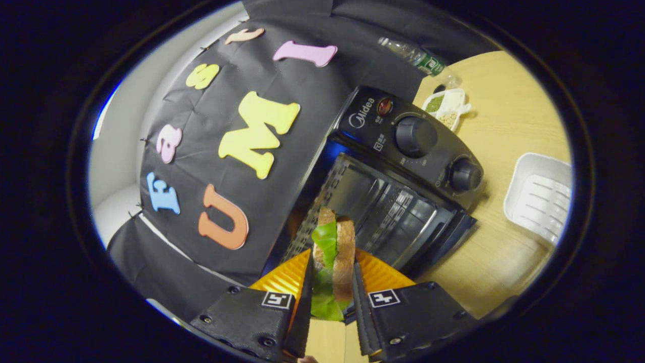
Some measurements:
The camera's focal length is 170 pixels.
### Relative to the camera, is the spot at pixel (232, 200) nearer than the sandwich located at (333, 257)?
No.

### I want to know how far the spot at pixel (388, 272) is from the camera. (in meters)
Approx. 0.085 meters.

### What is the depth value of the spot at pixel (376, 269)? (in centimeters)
Approx. 9.1 centimeters.

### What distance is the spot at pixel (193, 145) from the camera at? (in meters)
Approx. 0.540 meters.

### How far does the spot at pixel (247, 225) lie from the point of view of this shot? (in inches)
Approx. 23.8 inches.

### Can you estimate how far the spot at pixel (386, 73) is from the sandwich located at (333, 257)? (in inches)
Approx. 26.4 inches.

